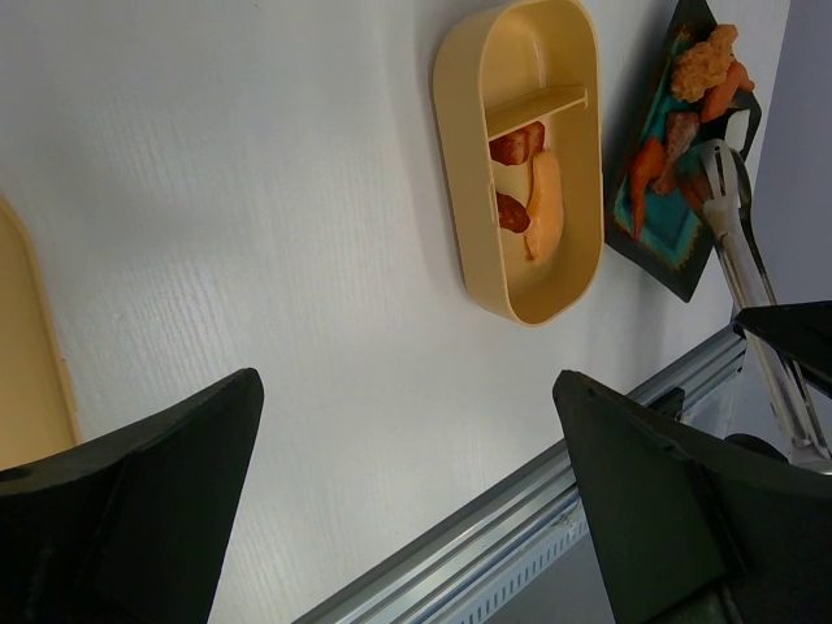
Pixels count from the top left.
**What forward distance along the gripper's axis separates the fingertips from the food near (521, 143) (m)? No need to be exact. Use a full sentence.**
Looking down the gripper's axis, the fingertips are behind the food near (521, 143) by 0.19 meters.

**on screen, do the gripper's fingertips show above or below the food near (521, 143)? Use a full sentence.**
The gripper's fingertips appear below the food near (521, 143) in the image.

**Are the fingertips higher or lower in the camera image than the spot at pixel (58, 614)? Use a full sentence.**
In the camera image, the fingertips appear higher than the spot at pixel (58, 614).

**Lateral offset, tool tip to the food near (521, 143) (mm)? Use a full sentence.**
The lateral move that lines the hand up with the food near (521, 143) is 63 millimeters to the right.

